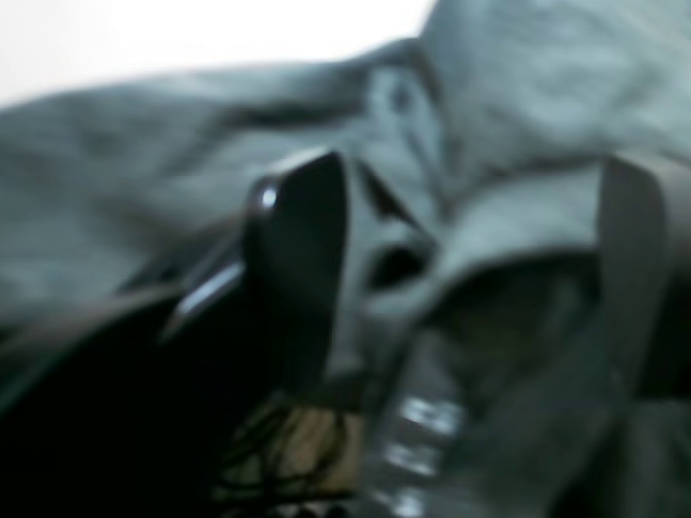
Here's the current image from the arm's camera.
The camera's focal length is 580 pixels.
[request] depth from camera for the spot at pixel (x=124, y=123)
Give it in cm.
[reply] Roughly 21.9 cm.
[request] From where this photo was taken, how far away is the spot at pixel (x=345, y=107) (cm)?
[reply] Roughly 21.8 cm.
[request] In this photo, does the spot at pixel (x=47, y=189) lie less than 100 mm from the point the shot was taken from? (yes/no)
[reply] No.
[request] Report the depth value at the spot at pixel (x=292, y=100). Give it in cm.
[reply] Roughly 21.8 cm.
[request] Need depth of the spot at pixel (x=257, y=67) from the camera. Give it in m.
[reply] Roughly 0.222 m.
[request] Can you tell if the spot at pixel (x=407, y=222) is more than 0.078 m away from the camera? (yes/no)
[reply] Yes.
